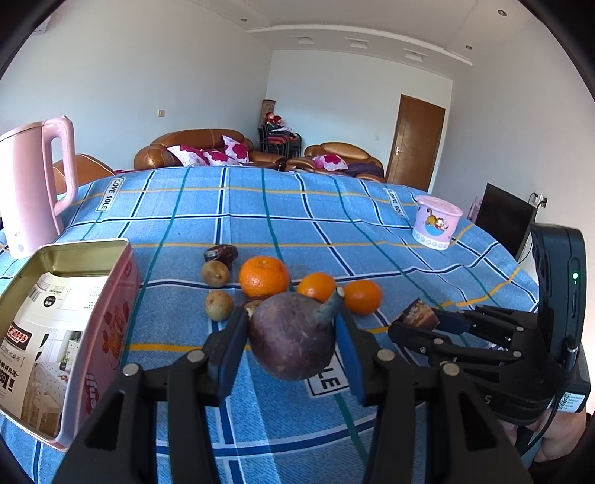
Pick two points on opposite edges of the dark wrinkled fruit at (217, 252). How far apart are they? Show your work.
Actual size ≈ 3.2 cm
Endpoints: (207, 249), (235, 259)
Size in the image = √((235 - 207)² + (259 - 249)²) = 30 px
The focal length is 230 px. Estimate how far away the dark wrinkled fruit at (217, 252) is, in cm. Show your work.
Depth = focal length · actual size / size in the image = 230 · 3.2 / 30 = 24.5 cm
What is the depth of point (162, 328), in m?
0.159
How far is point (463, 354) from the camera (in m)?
0.099
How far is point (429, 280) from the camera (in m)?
0.271
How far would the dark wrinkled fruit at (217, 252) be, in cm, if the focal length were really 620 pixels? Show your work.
Depth = focal length · actual size / size in the image = 620 · 3.2 / 30 = 66.1 cm
